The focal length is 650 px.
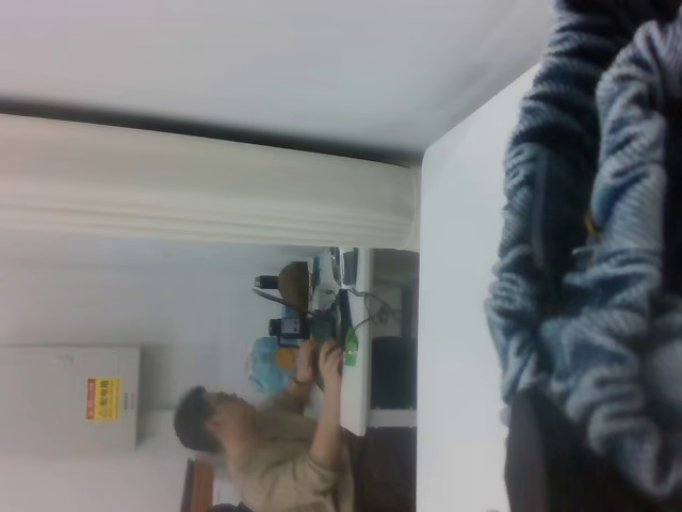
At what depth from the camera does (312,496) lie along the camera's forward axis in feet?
6.669

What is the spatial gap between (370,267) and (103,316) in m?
1.593

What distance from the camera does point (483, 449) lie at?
2.406 feet

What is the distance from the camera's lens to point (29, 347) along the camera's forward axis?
9.382ft

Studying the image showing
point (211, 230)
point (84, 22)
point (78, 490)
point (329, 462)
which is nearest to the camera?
point (84, 22)

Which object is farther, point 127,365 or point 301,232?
point 127,365

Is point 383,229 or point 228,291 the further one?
point 228,291

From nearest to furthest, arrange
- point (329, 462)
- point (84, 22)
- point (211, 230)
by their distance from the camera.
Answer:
point (84, 22)
point (211, 230)
point (329, 462)

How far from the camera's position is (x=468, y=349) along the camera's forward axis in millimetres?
785

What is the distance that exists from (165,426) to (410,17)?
101.26 inches

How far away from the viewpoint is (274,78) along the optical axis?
0.818 metres

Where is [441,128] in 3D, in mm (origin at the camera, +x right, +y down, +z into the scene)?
(160, -203, 984)

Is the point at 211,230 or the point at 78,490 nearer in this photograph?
the point at 211,230

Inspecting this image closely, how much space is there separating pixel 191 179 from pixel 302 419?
1.529 meters

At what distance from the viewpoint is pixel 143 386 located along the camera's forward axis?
2912 millimetres

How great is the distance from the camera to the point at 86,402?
9.389 feet

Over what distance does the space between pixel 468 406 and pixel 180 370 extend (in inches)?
92.88

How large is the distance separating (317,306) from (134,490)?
1.229m

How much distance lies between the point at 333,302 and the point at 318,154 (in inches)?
45.38

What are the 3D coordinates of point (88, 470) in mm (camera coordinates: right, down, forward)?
(-1063, 899, 2817)

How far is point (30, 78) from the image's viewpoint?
2.715 ft

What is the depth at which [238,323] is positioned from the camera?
3.024 meters

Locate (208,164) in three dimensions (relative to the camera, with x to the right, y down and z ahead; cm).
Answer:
(-18.9, -14.4, 96.2)
